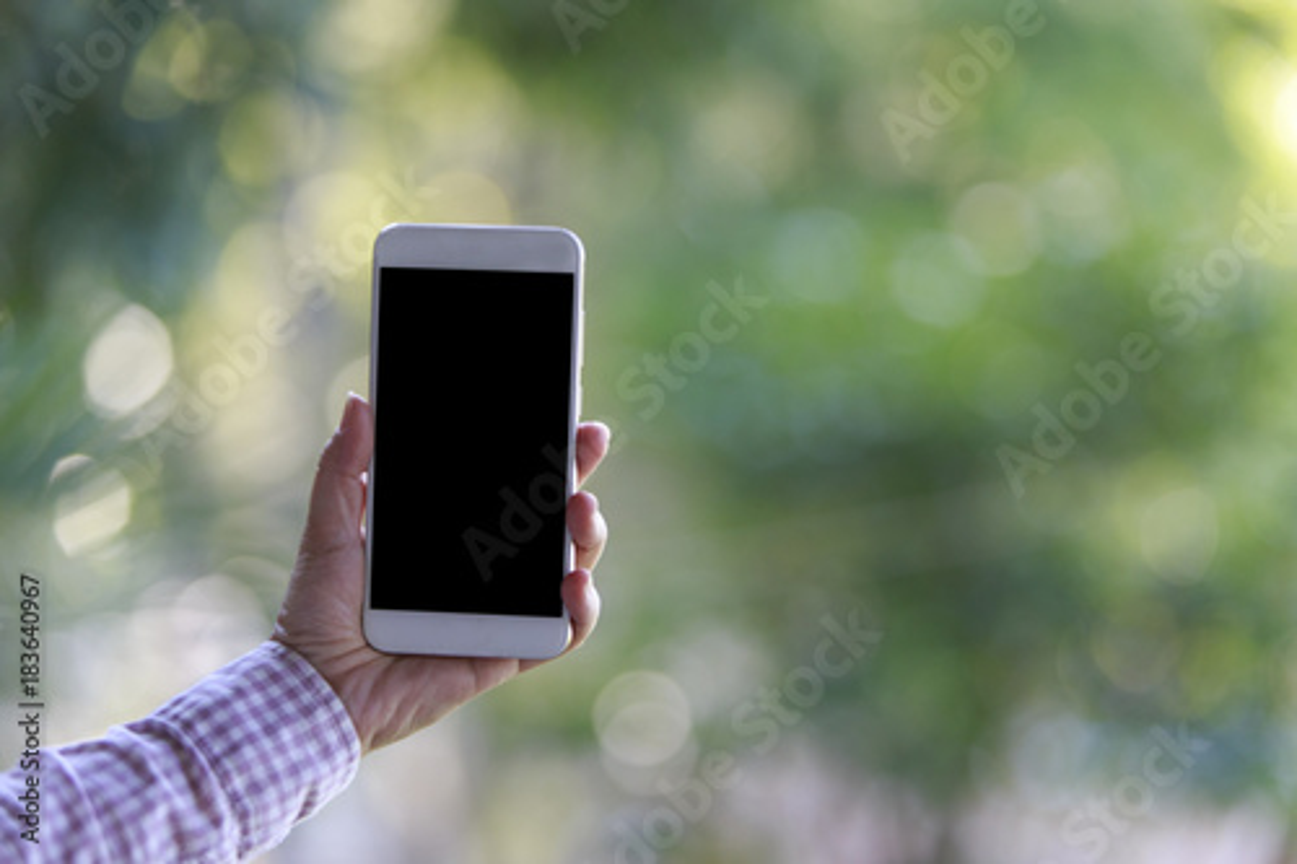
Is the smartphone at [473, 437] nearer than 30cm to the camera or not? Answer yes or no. No.
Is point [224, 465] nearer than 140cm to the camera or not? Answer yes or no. Yes.
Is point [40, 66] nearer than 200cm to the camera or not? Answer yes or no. Yes.
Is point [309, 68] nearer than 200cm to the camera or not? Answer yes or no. Yes.
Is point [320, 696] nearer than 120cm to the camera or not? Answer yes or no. Yes.
